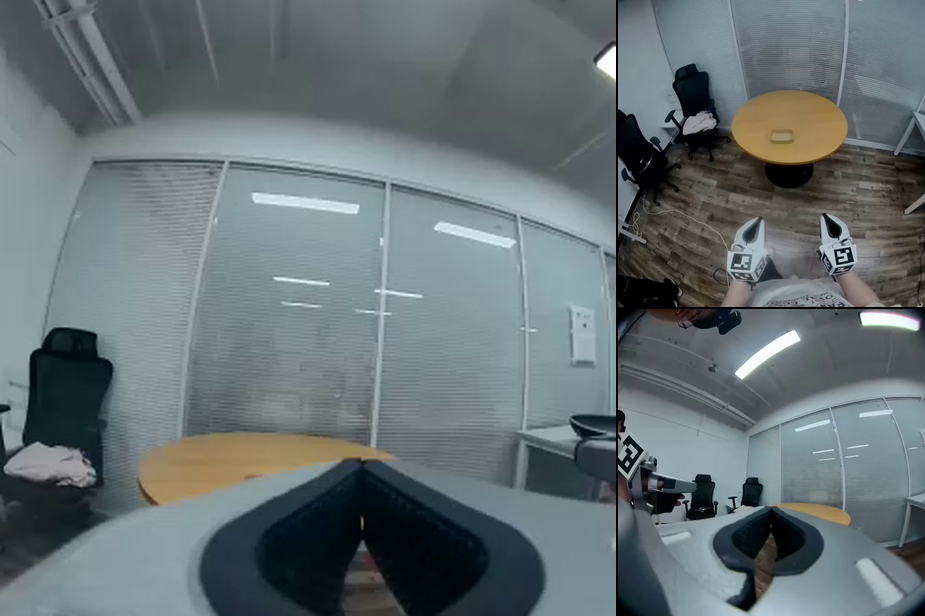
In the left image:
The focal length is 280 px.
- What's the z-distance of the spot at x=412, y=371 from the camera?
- ~5.2 ft
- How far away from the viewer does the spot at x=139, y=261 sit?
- ~5.6 ft
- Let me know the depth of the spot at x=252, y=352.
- ~5.3 ft
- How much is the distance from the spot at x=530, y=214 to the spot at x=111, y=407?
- ~11.0 ft
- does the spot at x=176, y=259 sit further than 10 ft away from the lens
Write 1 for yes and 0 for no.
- 0
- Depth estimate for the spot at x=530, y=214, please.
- ~6.1 ft
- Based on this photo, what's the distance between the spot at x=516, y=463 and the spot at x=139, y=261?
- ~9.4 ft
